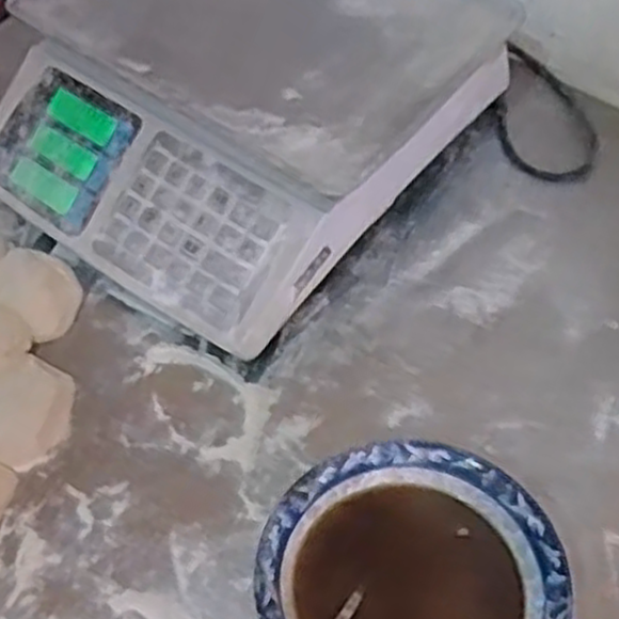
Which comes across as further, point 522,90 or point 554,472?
point 522,90

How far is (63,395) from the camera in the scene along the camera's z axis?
591mm

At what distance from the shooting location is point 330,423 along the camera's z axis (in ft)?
1.94

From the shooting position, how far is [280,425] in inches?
23.17

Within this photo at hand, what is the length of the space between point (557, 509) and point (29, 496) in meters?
0.36

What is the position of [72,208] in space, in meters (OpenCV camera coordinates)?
(-0.191, -0.080, 0.670)

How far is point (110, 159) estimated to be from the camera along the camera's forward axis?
0.67 metres

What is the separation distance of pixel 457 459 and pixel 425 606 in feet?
0.30

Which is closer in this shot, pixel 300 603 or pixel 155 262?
pixel 300 603

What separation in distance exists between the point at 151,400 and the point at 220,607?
0.544 feet

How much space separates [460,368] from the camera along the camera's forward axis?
2.008 ft

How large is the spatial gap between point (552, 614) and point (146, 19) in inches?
21.20

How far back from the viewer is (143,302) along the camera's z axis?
2.157 feet

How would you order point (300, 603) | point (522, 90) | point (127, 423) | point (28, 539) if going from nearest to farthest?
point (300, 603), point (28, 539), point (127, 423), point (522, 90)

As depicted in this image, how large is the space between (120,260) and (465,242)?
0.913 feet

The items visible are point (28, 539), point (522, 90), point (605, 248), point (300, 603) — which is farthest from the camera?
point (522, 90)

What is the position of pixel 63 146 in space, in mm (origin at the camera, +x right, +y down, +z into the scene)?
(-200, -130, 683)

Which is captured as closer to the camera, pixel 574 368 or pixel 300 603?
pixel 300 603

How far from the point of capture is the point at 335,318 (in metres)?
0.65

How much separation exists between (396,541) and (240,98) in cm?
34.5

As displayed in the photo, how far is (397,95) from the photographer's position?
63.2cm

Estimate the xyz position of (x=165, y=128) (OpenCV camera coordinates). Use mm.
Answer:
(-112, -139, 657)

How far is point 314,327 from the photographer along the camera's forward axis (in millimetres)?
641
